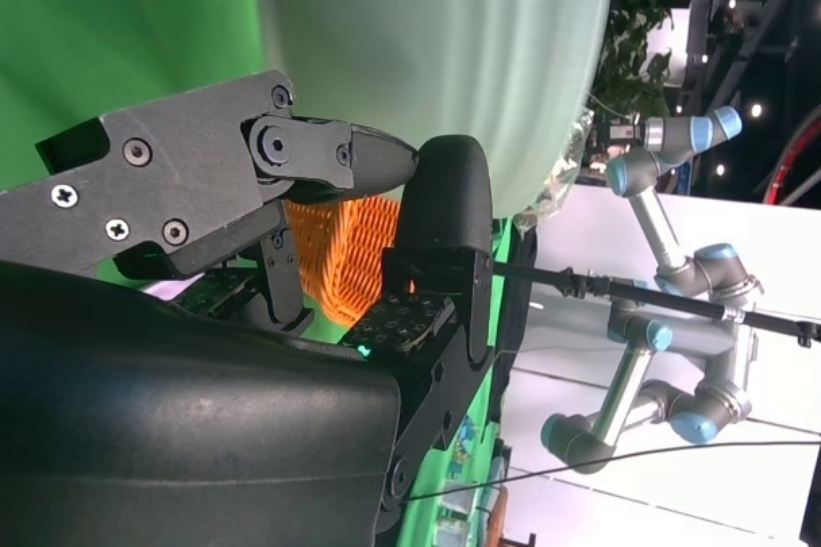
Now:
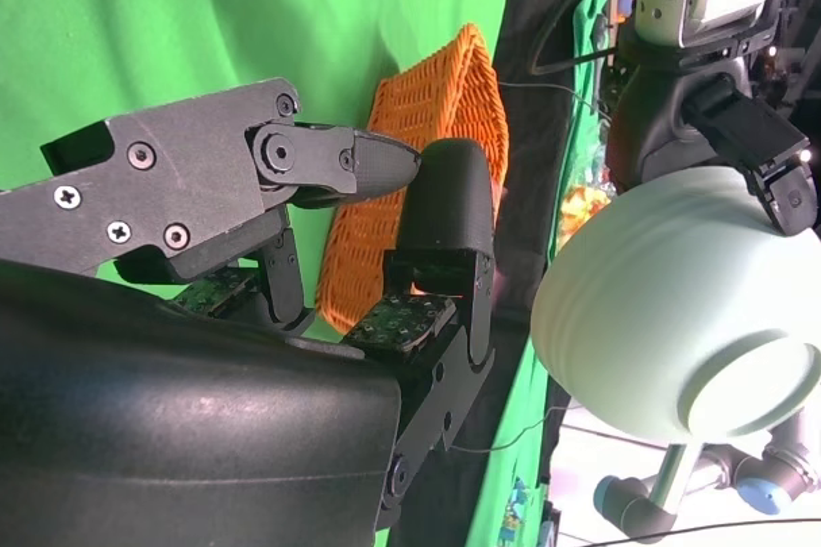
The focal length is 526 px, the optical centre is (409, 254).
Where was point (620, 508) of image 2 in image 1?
[564, 442]
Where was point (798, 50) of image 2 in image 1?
[756, 3]
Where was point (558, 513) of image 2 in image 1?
[509, 450]
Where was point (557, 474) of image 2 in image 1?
[506, 412]
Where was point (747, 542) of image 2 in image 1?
[677, 468]
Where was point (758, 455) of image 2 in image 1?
[691, 392]
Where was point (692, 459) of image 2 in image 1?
[631, 396]
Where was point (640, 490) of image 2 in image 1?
[584, 426]
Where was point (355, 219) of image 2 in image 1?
hidden
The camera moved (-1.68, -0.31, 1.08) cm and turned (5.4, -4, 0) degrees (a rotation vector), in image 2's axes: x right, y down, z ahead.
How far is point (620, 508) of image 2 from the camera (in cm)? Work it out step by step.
In image 1: (564, 442)
Lens distortion: small
Without the rotation = (564, 442) rotated by (-5.4, 4, 0) degrees = (612, 505)
Parallax in x = 612 - 620 = -8 px, too small to triangulate
Depth by eye ≈ 127.9 cm
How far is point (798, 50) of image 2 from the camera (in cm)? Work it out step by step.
In image 1: (756, 3)
Lens distortion: small
Without the rotation = (756, 3) rotated by (-5.4, 4, 0) degrees = (796, 51)
Parallax in x = 796 - 798 = -2 px, too small to triangulate
Depth by eye ≈ 448.6 cm
